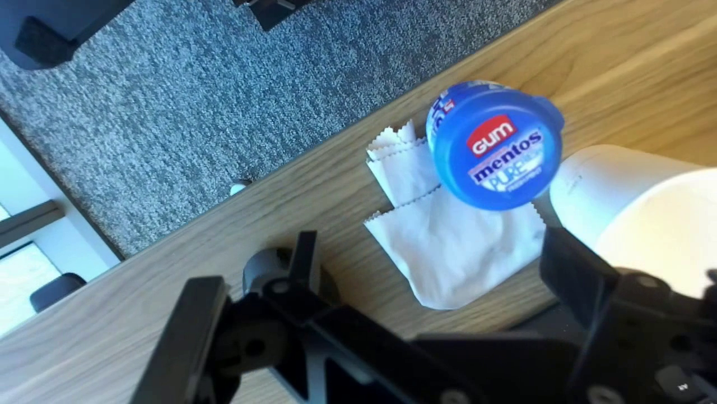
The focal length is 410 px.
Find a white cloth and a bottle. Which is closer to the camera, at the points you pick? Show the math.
White cloth: pixel (465, 253), depth ≈ 29.3 cm
Bottle: pixel (499, 149), depth ≈ 17.7 cm
Comparison: 17.7 < 29.3
Closer: bottle
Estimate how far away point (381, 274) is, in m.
0.316
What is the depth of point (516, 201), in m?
0.185
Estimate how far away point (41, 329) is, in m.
0.385
